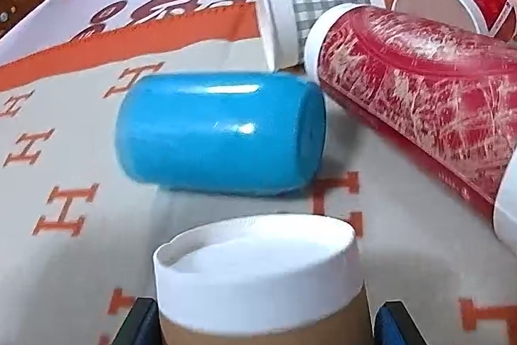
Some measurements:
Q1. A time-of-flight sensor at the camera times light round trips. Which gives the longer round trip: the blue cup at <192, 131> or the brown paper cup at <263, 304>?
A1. The blue cup.

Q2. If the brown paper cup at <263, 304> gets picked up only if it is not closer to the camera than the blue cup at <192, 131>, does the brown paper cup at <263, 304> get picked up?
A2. No.

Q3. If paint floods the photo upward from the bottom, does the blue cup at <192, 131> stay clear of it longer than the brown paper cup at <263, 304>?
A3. Yes.

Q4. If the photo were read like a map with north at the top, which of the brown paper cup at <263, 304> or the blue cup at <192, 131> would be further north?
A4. The blue cup.

